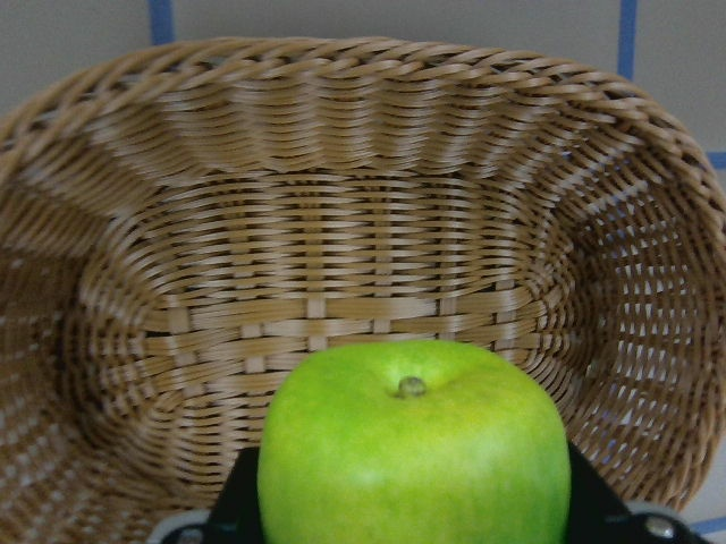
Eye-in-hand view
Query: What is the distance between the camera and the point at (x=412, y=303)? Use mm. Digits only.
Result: 251
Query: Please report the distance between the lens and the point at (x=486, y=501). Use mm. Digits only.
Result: 123
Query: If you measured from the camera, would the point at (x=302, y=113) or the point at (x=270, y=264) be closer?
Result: point at (x=302, y=113)
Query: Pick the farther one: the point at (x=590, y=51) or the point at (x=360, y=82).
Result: point at (x=590, y=51)
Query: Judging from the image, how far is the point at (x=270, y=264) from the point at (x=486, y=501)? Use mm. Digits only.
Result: 144
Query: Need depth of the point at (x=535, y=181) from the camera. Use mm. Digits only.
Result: 255
